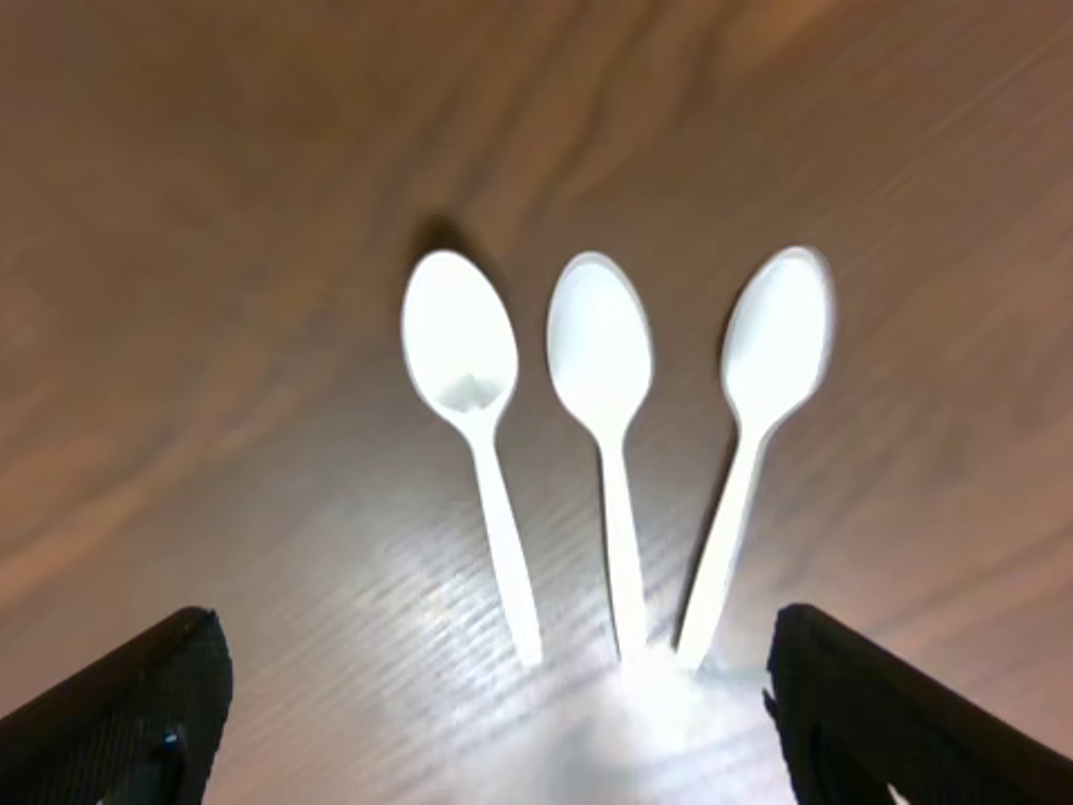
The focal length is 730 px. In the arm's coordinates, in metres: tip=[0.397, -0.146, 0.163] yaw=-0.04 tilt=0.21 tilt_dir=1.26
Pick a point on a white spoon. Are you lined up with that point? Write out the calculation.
White spoon: at (597, 334)
Going straight down, the gripper lands at: (460, 393)
Gap right in the picture: about 0.049 m
Gap up in the picture: about 0.020 m
Picture right, in the arm's axes = (cos(yaw), sin(yaw)) = (cos(-0.04), sin(-0.04)) = (0.999, -0.040)
Picture up, in the arm's axes = (-sin(yaw), cos(yaw)) = (0.040, 0.999)
Move = gap right * picture right + gap up * picture up = 0.049 * (0.999, -0.040) + 0.020 * (0.040, 0.999) = (0.050, 0.018) m
Goal = tip + move = (0.397, -0.146) + (0.050, 0.018) = (0.447, -0.128) m
Length of the move = sqrt(0.050^2 + 0.018^2) = 0.053 m
Lined up (within 0.02 m)? 0.053 >= 0.02, so no
